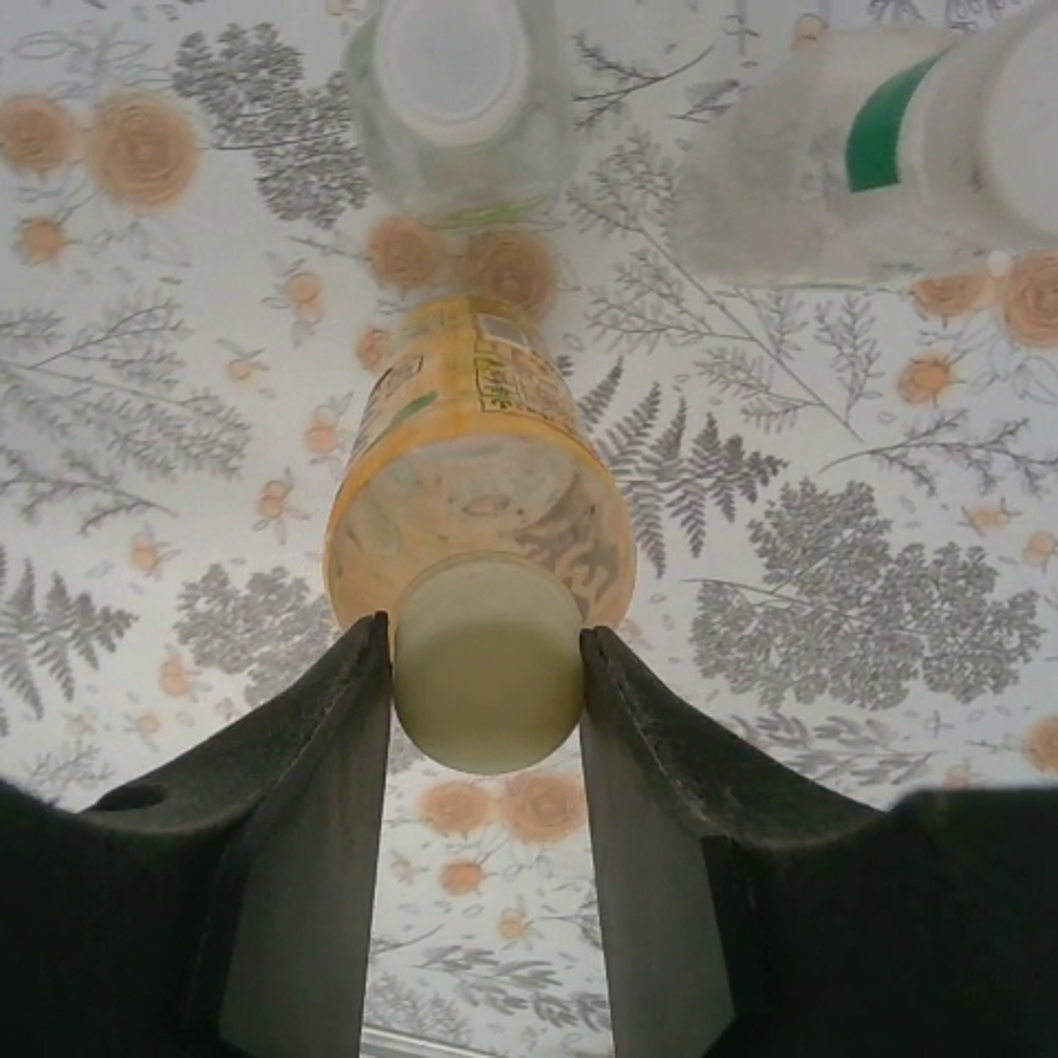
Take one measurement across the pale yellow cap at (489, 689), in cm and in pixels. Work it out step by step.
Physical size ≈ 3.7 cm
Opposite edges: (489, 552), (489, 772)
Size in pixels = 772 − 552 = 220 px
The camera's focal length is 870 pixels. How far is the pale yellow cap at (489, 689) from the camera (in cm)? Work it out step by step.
Distance = focal length × physical size ÷ size in pixels = 870 × 3.7 ÷ 220 = 14.6 cm
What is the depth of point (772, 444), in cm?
36.0
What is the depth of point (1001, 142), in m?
0.141
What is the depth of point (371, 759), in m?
0.118
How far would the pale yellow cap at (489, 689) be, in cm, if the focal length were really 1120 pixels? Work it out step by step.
Distance = focal length × physical size ÷ size in pixels = 1120 × 3.7 ÷ 220 = 18.8 cm
